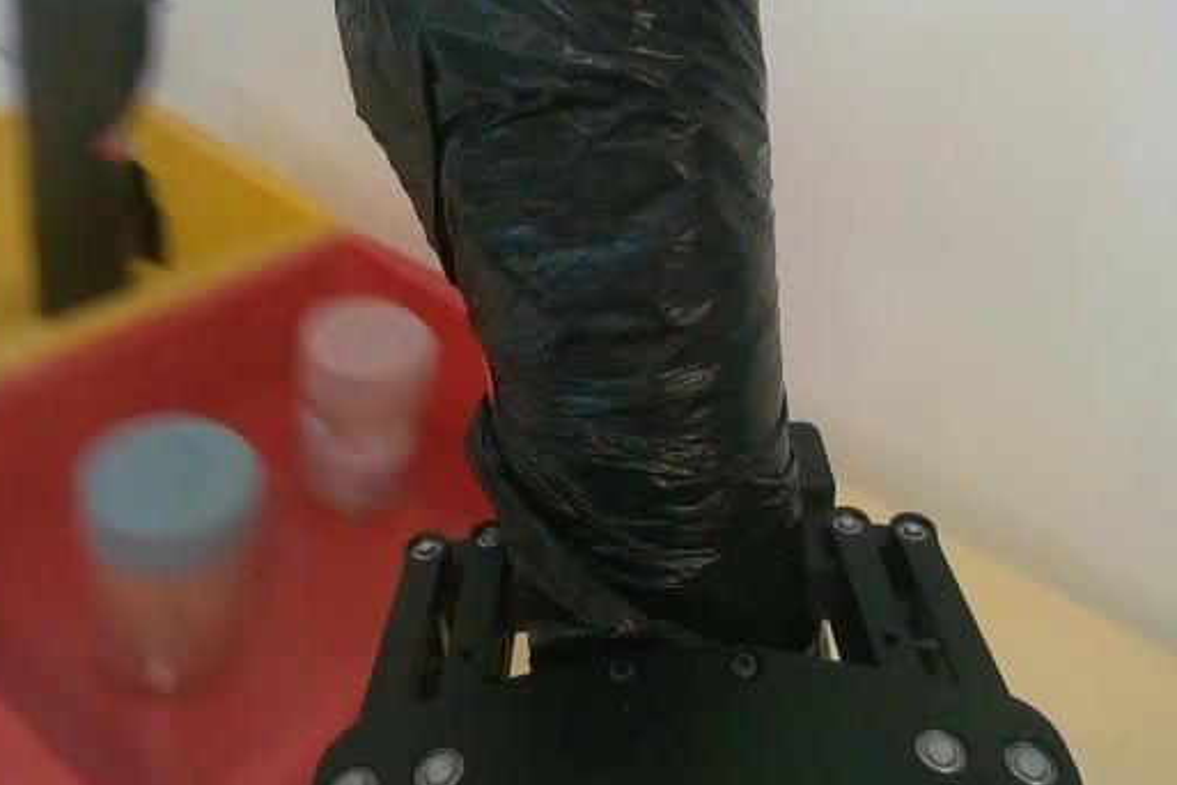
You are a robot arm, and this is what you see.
Side to side, the width of the pink-lidded jar at pixel (365, 368) is about 5 cm.
Judging from the image, the pink-lidded jar at pixel (365, 368) is about 9 cm long.
